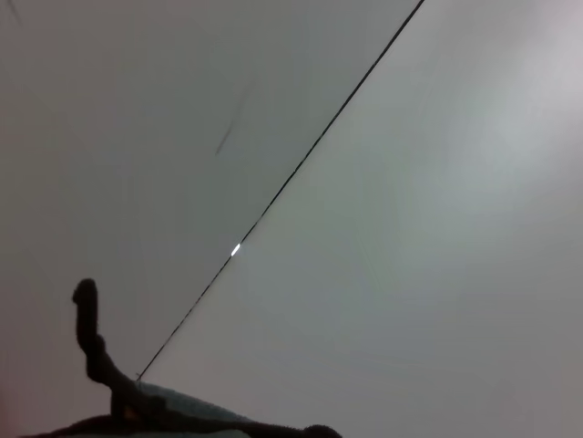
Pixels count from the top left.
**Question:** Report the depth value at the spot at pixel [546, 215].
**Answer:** 21.1 inches.

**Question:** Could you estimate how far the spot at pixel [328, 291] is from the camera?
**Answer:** 21.8 inches.

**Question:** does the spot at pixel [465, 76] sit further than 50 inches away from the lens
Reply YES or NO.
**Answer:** NO.

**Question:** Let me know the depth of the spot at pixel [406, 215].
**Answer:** 22.0 inches.

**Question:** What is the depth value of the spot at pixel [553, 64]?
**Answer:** 22.0 inches.

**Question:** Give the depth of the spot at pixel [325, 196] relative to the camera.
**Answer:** 22.8 inches.

